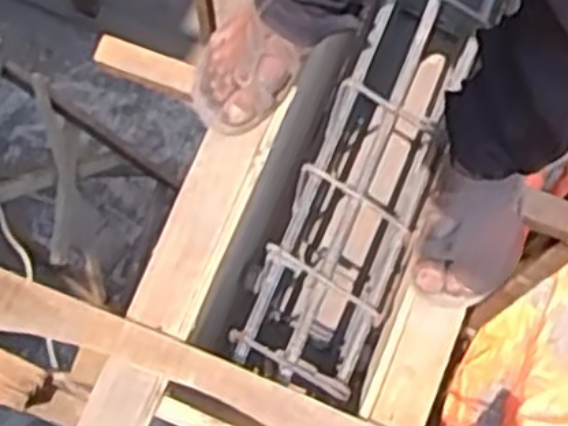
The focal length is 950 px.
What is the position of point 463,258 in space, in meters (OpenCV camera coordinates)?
(0.190, 0.048, 1.000)

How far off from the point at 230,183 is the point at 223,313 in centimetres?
24.7

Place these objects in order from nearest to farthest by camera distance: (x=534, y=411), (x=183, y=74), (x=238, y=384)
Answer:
(x=238, y=384), (x=183, y=74), (x=534, y=411)

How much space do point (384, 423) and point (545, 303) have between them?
1.613 m

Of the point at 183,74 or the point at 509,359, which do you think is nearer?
the point at 183,74

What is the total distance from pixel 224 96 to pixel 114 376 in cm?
33.1

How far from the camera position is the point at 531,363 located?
2473 millimetres

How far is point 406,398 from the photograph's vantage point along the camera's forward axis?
1.018m

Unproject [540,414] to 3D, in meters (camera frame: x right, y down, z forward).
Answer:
(0.660, 0.520, 2.428)

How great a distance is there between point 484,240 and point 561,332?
158.4 cm

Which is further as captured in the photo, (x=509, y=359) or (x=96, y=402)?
(x=509, y=359)

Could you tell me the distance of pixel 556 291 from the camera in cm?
251.5

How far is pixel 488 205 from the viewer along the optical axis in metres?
1.002

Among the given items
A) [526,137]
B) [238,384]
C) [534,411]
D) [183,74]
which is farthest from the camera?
[534,411]

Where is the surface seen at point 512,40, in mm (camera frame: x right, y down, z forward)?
(210, -158, 874)

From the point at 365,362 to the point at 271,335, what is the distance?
0.373 ft

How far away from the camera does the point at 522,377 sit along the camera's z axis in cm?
246.9

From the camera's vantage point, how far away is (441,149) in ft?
3.732

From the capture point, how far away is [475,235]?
100.0 cm

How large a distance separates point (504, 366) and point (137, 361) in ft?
5.583

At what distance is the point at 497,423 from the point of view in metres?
2.454

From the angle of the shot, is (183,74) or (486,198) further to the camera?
(183,74)

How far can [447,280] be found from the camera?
3.374 ft
